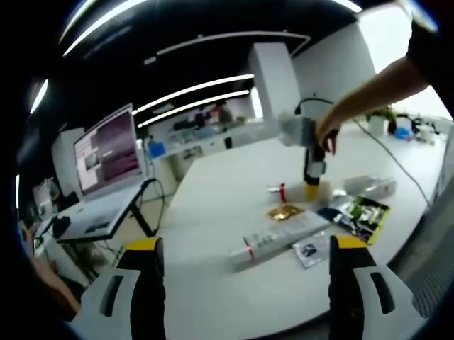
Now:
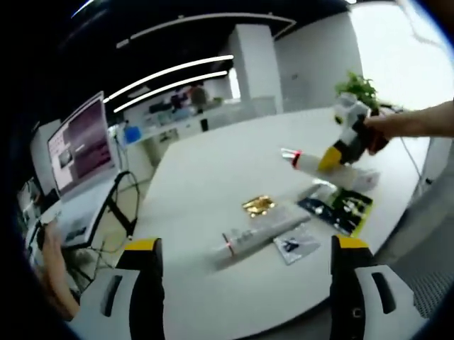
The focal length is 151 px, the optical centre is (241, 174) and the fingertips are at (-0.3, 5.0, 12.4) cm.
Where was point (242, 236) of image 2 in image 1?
[263, 241]
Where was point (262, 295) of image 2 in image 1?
[277, 297]
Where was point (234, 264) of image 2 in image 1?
[253, 267]
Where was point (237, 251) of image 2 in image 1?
[257, 255]
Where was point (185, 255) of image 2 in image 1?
[205, 258]
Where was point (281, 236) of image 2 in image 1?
[300, 242]
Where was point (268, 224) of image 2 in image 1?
[288, 231]
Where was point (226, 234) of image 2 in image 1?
[247, 239]
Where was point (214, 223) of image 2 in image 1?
[236, 229]
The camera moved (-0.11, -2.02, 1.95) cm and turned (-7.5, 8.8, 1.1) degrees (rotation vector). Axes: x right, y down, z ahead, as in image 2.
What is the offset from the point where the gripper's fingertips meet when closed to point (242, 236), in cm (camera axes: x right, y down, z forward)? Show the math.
Same point in image 1: (263, 241)
Lens distortion: small
With the camera's turn undone = (263, 241) rotated by (7.5, -8.8, -1.1) degrees = (240, 218)
Disparity in y = 218 - 236 = -18 px
Pixels from centre = 218 - 174 = 44 px
Depth = (focal length * move down - pixels from centre * move ahead) / disparity = (151 * (-2.02) - 44 * 1.95) / (-18) = (-305.02 - 85.8) / (-18) = -390.82 / (-18) = 21.7 cm
Right of the camera: about 0.2 cm
Down from the camera: about 9.5 cm
Offset = (right, down, depth) - fingertips = (0.2, 9.5, 21.7) - (-0.3, 5.0, 12.4) = (0.5, 4.5, 9.3) cm
Between the fingers? no
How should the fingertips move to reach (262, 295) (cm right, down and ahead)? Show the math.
Same point in image 1: (277, 297)
Lens distortion: noticeable, but triangulation still works here
With the camera's turn undone = (277, 297) rotated by (7.5, -8.8, -1.1) degrees = (253, 264)
Disparity in y = 264 - 295 = -31 px
Pixels from centre = 264 - 174 = 90 px
Depth = (focal length * move down - pixels from centre * move ahead) / disparity = (151 * (-2.02) - 90 * 1.95) / (-31) = (-305.02 - 175.5) / (-31) = -480.52 / (-31) = 15.5 cm
Right of the camera: about 2.8 cm
Down from the camera: about 16.5 cm
Offset = (right, down, depth) - fingertips = (2.8, 16.5, 15.5) - (-0.3, 5.0, 12.4) = (3.1, 11.5, 3.1) cm
Between the fingers? no
